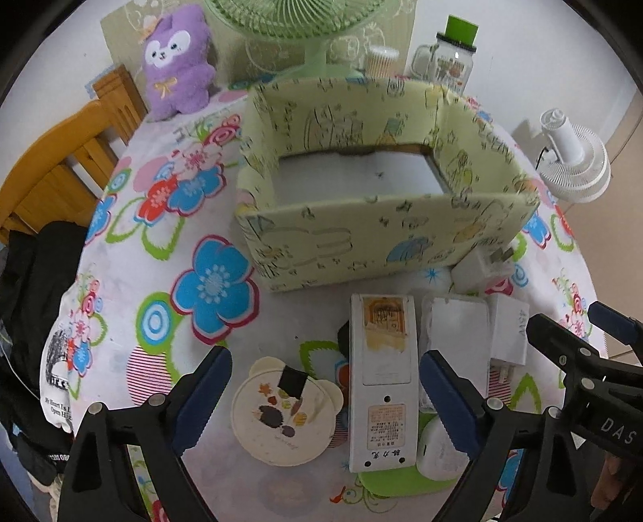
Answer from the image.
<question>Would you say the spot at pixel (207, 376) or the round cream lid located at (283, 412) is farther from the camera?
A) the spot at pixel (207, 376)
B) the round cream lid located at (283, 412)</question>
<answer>B</answer>
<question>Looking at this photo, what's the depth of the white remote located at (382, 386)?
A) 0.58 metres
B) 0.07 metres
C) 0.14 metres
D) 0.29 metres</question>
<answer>C</answer>
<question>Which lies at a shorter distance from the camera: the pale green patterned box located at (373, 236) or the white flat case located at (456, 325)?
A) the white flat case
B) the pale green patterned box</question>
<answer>B</answer>
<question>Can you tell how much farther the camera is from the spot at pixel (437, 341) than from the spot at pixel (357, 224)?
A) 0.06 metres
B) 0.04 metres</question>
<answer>B</answer>
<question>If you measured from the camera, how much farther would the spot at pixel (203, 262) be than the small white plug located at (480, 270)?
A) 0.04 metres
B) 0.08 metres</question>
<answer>A</answer>
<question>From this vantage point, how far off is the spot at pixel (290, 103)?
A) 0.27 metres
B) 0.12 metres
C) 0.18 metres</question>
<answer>C</answer>
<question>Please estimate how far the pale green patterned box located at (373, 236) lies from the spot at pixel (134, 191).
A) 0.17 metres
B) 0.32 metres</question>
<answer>B</answer>
